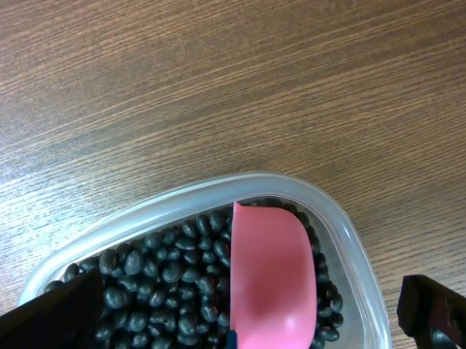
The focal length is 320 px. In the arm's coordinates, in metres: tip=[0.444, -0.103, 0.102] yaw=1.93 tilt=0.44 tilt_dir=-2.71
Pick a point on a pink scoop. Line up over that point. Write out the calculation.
Pink scoop: at (273, 271)
Where the gripper would land: (259, 257)
Gap right in the image ≈ 0.005 m
Gap up in the image ≈ -0.005 m
Image right, in the arm's axes = (cos(yaw), sin(yaw)) = (cos(1.93), sin(1.93)) = (-0.352, 0.936)
Image up, in the arm's axes = (-sin(yaw), cos(yaw)) = (-0.936, -0.352)
Move = gap right * image right + gap up * image up = 0.005 * (-0.352, 0.936) + (-0.005) * (-0.936, -0.352) = (0.003, 0.006) m
Goal = tip + move = (0.444, -0.103) + (0.003, 0.006) = (0.447, -0.097) m
Distance to move = sqrt(0.003^2 + 0.006^2) = 0.007 m
Lined up already (within 0.02 m)? 0.007 < 0.02, so yes
